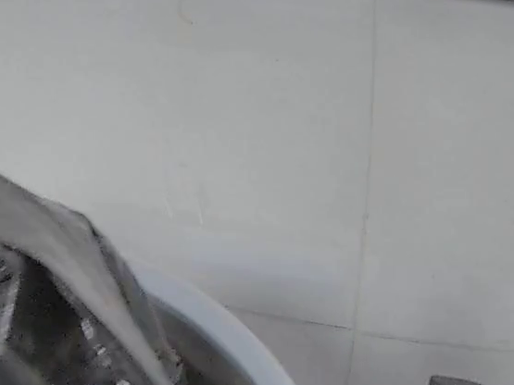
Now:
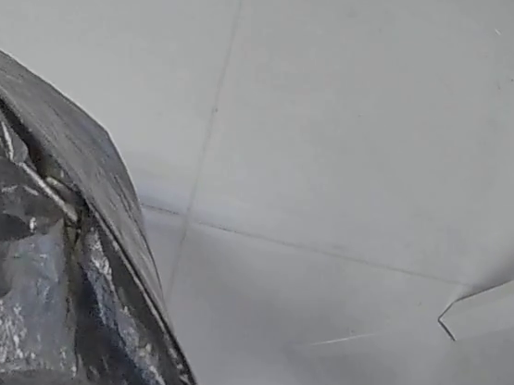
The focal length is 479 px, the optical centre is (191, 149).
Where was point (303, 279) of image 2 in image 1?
[471, 378]
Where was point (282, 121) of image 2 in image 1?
[433, 219]
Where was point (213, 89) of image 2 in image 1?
[361, 194]
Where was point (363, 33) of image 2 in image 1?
[496, 110]
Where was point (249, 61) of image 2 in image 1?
[391, 160]
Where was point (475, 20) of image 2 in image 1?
out of view
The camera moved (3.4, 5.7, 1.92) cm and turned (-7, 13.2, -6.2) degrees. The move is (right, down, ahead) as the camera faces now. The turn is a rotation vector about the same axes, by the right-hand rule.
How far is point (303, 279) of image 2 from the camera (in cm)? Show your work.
Same point in image 1: (471, 378)
Lens distortion: too large to triangulate
Depth by eye ≈ 38.7 cm
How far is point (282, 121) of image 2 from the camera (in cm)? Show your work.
Same point in image 1: (433, 219)
Lens distortion: too large to triangulate
Depth by eye ≈ 45.3 cm
